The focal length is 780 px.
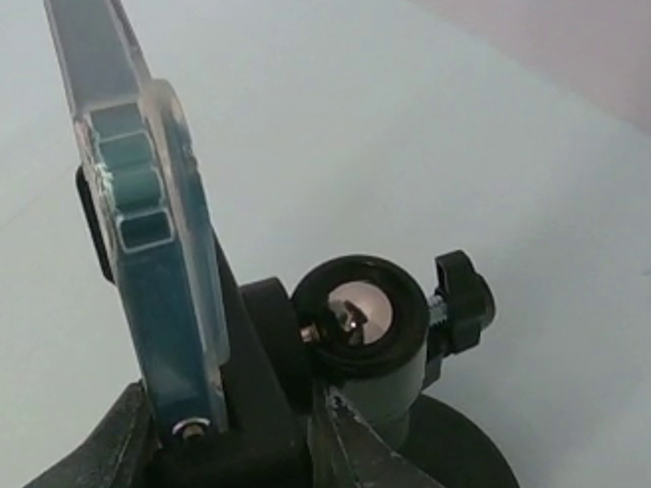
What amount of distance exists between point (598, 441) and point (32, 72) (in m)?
0.364

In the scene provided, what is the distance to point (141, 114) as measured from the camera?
0.100 meters

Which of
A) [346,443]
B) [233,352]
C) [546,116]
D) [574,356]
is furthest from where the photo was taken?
[546,116]

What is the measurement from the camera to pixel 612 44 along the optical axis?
0.351m

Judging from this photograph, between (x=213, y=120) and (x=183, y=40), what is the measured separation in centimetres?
6.6

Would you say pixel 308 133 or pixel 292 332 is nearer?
pixel 292 332

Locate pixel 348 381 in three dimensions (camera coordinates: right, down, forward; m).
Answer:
(0.005, 0.029, 0.164)

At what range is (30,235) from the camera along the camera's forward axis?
1.279 ft

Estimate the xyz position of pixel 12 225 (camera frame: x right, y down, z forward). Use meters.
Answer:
(-0.164, -0.010, 0.395)

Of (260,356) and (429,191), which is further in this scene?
(429,191)

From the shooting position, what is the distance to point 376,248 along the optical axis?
1.192 feet

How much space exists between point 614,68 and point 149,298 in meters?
0.307

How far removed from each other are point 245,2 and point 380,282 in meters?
0.332

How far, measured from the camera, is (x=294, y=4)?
1.498ft

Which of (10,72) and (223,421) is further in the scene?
(10,72)

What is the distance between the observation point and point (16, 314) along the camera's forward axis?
1.196 ft

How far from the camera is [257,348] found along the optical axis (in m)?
0.133

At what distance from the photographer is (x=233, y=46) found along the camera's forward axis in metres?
0.447

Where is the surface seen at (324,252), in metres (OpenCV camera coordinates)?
(-0.001, 0.005, 0.366)

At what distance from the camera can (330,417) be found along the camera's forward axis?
124 mm

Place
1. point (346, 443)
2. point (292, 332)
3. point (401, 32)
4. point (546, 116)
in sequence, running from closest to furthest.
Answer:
point (346, 443), point (292, 332), point (546, 116), point (401, 32)

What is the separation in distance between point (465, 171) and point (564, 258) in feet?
0.210

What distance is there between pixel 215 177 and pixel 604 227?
185 millimetres
